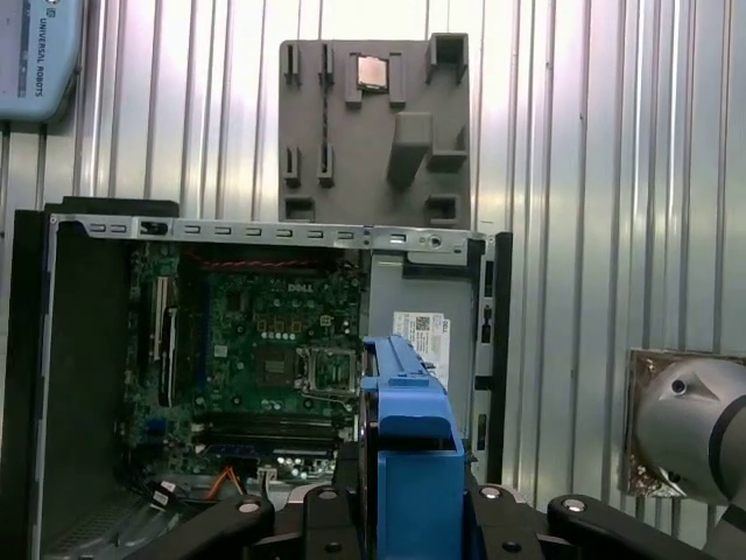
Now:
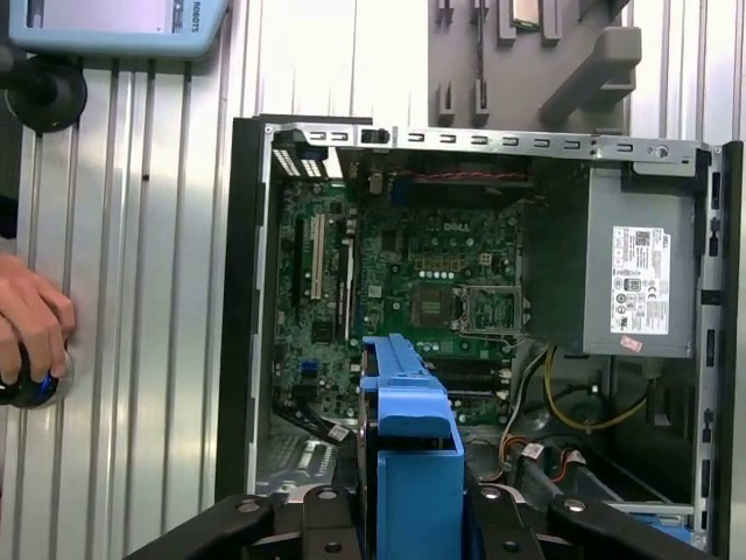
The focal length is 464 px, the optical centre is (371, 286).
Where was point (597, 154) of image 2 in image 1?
[371, 244]
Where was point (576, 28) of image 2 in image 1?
[424, 90]
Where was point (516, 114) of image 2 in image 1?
[366, 175]
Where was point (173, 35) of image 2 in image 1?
[17, 99]
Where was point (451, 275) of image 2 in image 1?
[293, 336]
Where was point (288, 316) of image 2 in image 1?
[135, 376]
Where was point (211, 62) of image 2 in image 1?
[66, 122]
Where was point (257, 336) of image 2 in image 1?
[41, 421]
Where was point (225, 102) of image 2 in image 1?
[80, 162]
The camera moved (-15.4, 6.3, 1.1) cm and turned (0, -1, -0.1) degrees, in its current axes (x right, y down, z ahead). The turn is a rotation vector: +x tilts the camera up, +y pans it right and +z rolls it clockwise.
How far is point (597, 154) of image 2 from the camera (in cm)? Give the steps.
Match in image 1: (371, 244)
Lens distortion: small
With the camera's turn undone = (371, 244) rotated by (0, 1, 0.1) degrees = (379, 244)
Parallax in x = 379 − 597 = -218 px
Pixels from centre = 379 − 371 = 8 px
Depth = (focal length × move right − pixels from centre × move ahead) / parallax = (464 × (-15.4) − 8 × 1.1) / (-218) = (-7145.6 − 8.8) / (-218) = -7154.4 / (-218) = 32.8 cm
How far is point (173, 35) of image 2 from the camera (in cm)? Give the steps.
Match in image 1: (17, 99)
Lens distortion: small
With the camera's turn undone = (17, 99) rotated by (0, 1, 0.1) degrees = (30, 101)
Parallax in x = 30 − 173 = -143 px
Pixels from centre = 30 − 371 = -341 px
Depth = (focal length × move right − pixels from centre × move ahead) / parallax = (464 × (-15.4) − (-341) × 1.1) / (-143) = (-7145.6 − (-375.1)) / (-143) = -6770.5 / (-143) = 47.3 cm
